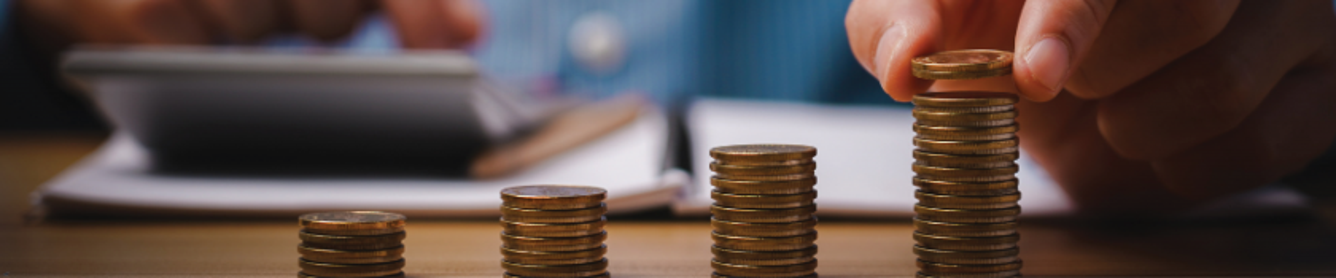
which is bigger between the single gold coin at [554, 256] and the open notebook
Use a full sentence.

Of the two objects, the single gold coin at [554, 256] and the open notebook, the larger is the open notebook.

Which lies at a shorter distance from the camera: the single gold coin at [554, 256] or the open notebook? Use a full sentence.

Between the open notebook and the single gold coin at [554, 256], the nearer to the camera turns out to be the single gold coin.

